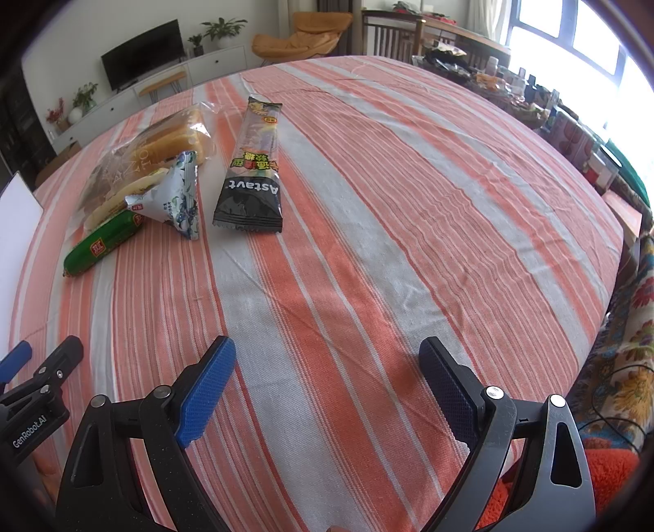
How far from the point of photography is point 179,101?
0.347 meters

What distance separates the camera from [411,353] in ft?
0.371

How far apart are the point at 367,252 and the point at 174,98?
1.782ft

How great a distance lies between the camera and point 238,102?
0.292 metres

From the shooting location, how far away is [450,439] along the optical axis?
8.8 cm

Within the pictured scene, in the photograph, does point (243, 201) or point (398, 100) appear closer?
point (243, 201)

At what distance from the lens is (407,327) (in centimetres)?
12.0

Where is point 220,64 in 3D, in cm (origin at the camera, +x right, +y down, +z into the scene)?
(-103.3, -206.9, 174.2)

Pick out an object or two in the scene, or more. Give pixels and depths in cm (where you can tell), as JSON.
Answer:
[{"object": "floral cloth", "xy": [630, 328]}, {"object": "black candy bag", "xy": [250, 181], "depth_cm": 16.1}, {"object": "cluttered side table", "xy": [532, 102]}]

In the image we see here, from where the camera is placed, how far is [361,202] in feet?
0.548

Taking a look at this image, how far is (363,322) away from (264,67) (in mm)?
596

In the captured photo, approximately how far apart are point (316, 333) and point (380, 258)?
57 mm

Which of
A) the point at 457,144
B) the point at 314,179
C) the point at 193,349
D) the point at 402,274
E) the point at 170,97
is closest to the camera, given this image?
the point at 193,349

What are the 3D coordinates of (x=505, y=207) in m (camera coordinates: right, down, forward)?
(0.153, -0.053, 0.167)

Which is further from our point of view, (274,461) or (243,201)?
(243,201)

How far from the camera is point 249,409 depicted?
0.101 metres

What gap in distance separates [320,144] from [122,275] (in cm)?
19.9

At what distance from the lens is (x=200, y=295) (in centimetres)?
13.2
